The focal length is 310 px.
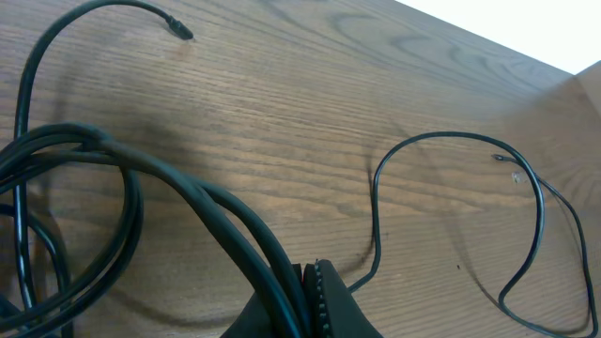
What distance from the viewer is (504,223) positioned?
14.58 inches

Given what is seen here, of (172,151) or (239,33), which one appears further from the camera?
(239,33)

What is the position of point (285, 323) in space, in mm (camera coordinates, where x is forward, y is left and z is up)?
(63, 4, -32)

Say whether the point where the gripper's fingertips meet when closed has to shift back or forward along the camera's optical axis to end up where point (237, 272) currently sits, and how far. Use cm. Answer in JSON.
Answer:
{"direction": "forward", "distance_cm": 10.6}

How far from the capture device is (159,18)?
0.844ft

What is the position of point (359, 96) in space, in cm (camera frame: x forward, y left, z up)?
(33.8, -6.3, 8.1)

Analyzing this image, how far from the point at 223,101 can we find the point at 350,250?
16.1 centimetres

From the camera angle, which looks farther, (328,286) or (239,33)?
(239,33)

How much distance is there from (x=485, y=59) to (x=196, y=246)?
0.60 m

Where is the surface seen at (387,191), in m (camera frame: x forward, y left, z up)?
(0.298, -0.083, -0.021)

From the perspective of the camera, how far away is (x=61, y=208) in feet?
0.56

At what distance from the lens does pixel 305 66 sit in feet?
1.04

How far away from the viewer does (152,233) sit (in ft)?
0.62

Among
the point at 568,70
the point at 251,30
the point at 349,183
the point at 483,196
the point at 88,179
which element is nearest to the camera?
the point at 88,179

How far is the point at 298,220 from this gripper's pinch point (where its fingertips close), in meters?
0.14

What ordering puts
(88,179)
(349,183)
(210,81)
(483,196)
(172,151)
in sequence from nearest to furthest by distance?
(88,179) → (172,151) → (210,81) → (349,183) → (483,196)

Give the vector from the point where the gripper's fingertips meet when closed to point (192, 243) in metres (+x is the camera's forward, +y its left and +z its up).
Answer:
(0.101, 0.070, -0.014)

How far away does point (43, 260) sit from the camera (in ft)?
0.52

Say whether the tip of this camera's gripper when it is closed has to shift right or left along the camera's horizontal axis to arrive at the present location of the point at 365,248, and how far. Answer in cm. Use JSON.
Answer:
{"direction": "right", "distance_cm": 5.4}

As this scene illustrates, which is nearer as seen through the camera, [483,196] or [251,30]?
[251,30]

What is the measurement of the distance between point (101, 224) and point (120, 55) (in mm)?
129

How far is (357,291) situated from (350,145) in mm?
135

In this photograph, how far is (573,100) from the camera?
0.71 metres

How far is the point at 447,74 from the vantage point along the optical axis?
0.46m

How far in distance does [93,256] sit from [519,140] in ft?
1.88

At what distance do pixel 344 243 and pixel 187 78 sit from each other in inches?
7.28

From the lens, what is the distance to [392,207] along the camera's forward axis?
0.963 ft
